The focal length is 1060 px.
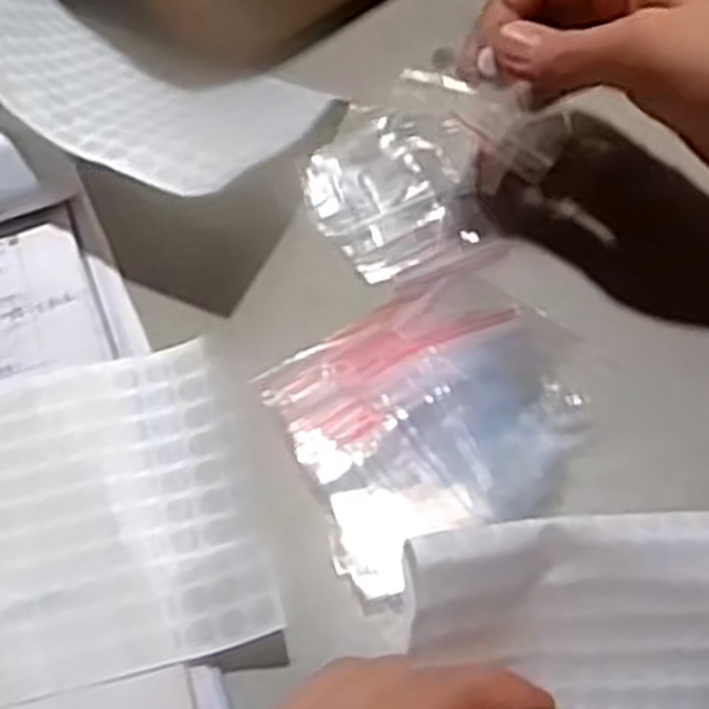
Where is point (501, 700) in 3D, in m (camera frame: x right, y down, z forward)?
(0.040, 0.094, 0.282)

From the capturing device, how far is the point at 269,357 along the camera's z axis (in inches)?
16.89

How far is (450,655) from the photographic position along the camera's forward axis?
29.0 centimetres

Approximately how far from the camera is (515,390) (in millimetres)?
414

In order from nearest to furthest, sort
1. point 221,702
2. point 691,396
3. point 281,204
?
point 221,702 → point 691,396 → point 281,204

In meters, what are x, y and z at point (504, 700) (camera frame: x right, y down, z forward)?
(0.041, 0.094, 0.283)

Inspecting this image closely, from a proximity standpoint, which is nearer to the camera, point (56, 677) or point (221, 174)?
point (56, 677)

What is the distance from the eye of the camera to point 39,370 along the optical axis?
42.9cm

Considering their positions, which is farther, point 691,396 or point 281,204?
point 281,204

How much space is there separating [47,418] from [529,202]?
0.220 m

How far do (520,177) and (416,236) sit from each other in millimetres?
56

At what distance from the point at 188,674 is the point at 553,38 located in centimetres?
26.8

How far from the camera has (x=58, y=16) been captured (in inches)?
20.77

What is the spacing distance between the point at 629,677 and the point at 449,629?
70mm

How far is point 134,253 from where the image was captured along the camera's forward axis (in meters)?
0.463

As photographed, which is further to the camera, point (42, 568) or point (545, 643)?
point (42, 568)

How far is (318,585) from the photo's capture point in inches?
14.83

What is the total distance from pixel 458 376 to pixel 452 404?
1.3 centimetres

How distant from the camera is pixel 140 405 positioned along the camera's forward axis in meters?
0.412

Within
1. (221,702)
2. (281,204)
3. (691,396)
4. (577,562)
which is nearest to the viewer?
(577,562)

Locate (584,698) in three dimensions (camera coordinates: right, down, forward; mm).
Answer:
(70, 105, 315)

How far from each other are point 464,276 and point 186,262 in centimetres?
11.9

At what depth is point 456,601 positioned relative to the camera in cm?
28.9
